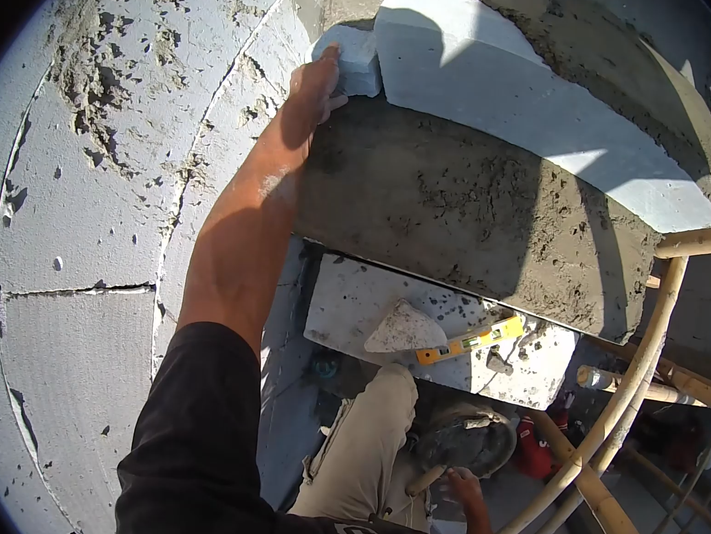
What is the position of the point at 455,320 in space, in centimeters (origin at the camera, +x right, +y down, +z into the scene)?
(20.5, 10.8, 54.4)

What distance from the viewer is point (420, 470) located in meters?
0.629

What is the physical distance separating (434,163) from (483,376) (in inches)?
17.43

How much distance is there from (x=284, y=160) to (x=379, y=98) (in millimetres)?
268

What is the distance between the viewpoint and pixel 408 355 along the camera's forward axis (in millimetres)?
566

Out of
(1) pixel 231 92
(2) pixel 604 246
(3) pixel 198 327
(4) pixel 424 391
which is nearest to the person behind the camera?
(3) pixel 198 327

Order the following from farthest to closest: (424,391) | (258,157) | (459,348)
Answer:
(424,391) > (459,348) > (258,157)

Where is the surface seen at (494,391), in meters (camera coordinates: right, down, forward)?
(0.302, 0.270, 0.519)

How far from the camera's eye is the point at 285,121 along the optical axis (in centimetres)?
26.4

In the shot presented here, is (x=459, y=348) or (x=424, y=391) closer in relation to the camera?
(x=459, y=348)

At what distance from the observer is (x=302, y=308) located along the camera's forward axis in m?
0.683

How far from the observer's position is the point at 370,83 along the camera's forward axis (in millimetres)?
374

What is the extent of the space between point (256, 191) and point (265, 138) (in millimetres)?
69

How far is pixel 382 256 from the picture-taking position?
0.424m

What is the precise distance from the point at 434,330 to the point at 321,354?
502mm

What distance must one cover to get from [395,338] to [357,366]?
1.355ft

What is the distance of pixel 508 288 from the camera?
14.99 inches

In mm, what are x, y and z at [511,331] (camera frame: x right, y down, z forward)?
(311, 126, 490)

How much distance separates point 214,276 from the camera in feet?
0.648

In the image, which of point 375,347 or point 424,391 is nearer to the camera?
point 375,347

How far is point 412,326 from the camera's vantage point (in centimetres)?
46.7

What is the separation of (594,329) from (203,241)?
1.926ft

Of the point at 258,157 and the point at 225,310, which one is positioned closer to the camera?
the point at 225,310
